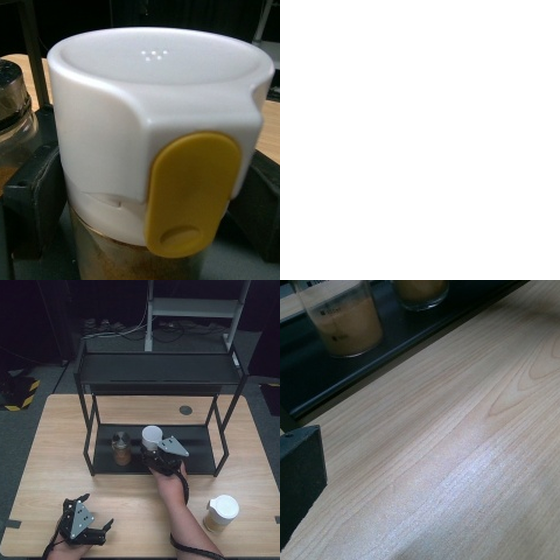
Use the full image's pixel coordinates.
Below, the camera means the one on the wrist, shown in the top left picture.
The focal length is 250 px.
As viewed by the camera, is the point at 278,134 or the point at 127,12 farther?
the point at 127,12

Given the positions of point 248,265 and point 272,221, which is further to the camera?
point 248,265

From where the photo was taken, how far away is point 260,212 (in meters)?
0.07

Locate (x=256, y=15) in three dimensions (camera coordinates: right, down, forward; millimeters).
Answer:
(762, -821, 1724)

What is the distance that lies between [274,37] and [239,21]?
10.24 inches

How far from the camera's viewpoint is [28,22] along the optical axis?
20.5cm

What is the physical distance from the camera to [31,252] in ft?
0.22

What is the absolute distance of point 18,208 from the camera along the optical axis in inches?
2.49

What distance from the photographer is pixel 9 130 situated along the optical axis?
9.3 cm

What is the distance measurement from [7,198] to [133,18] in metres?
1.46

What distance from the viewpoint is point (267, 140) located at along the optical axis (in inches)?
10.37

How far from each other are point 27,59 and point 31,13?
10.10 inches

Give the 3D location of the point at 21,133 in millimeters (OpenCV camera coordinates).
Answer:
(-44, -2, 91)

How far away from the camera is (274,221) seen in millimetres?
67

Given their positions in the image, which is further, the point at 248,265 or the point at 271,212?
the point at 248,265

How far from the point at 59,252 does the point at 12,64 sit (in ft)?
0.33

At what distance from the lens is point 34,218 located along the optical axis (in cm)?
6.4

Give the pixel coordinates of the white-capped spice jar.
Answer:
(155, 140)
